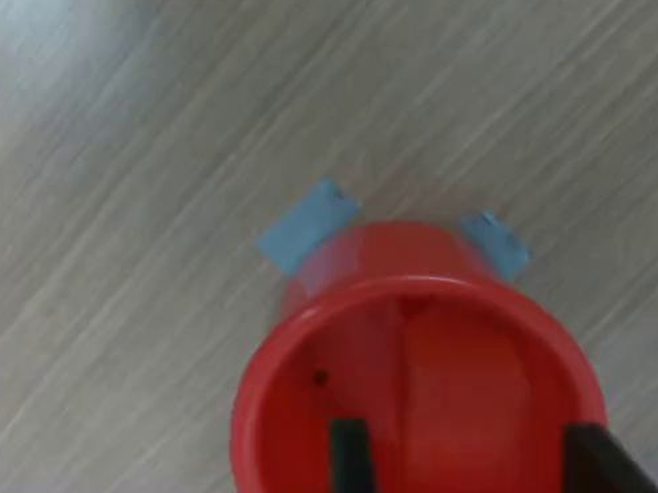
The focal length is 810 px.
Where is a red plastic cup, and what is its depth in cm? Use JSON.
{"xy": [400, 336], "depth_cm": 27.1}
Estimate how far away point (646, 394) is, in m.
0.282
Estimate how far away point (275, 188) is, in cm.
26.7
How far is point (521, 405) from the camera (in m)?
0.250
